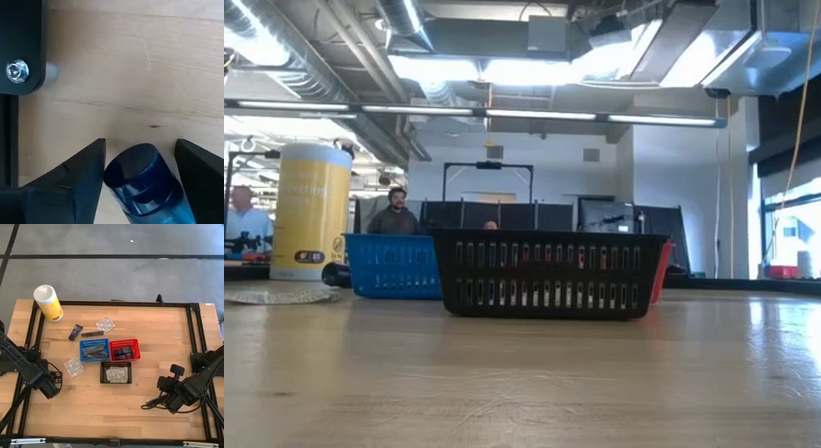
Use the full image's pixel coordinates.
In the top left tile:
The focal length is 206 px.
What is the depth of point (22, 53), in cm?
8.1
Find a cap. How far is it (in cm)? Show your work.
Pixel: (132, 167)
Opposite edges: (115, 197), (165, 163)
Span in pixels = sqrt((165 - 115)**2 + (197 - 163)**2) = 60 px
Actual span ~ 2.6 cm
Depth = focal length * actual span / span in pixels = 206 * 2.6 / 60 = 8.9 cm
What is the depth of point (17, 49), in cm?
8.1
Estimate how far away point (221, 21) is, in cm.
9.3
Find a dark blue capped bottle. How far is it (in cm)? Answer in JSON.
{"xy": [148, 190], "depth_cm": 8.3}
